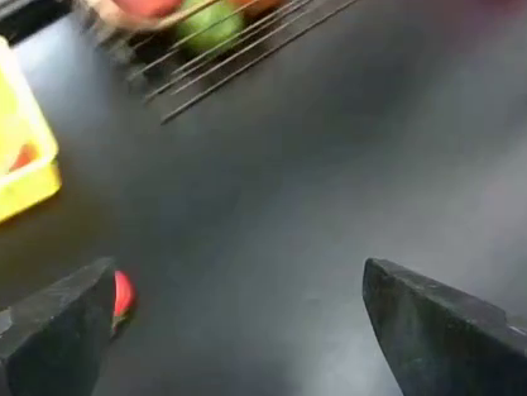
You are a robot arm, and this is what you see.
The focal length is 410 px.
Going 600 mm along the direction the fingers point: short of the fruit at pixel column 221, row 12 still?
no
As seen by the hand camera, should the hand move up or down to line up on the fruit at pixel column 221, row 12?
Go up to aim at the fruit at pixel column 221, row 12.
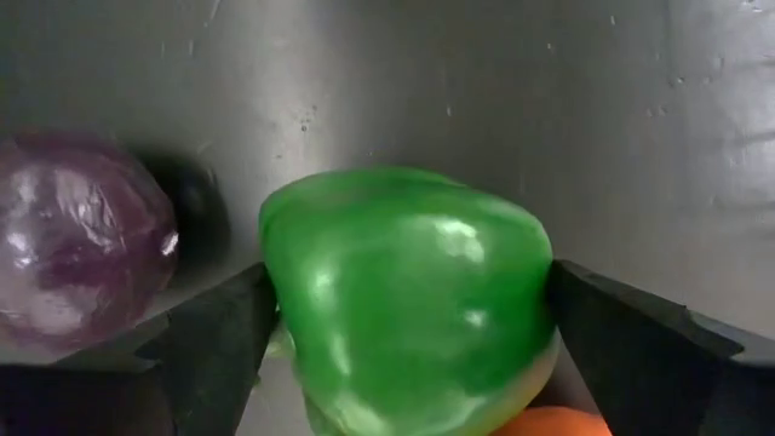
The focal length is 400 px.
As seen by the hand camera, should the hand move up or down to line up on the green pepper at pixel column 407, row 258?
Go up to aim at the green pepper.
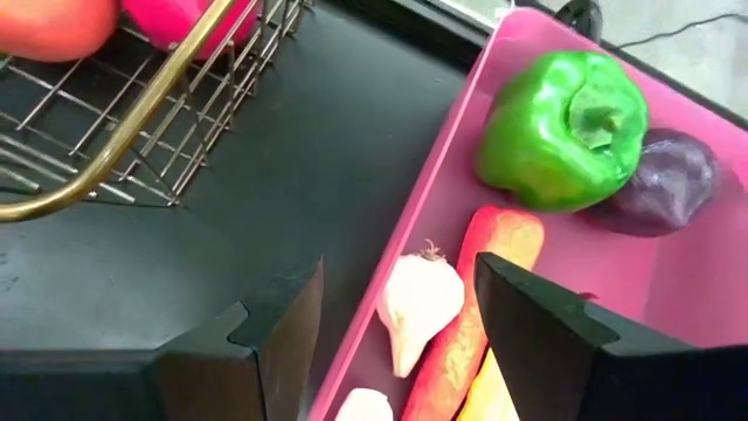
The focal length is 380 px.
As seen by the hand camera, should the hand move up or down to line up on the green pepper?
Go up to aim at the green pepper.
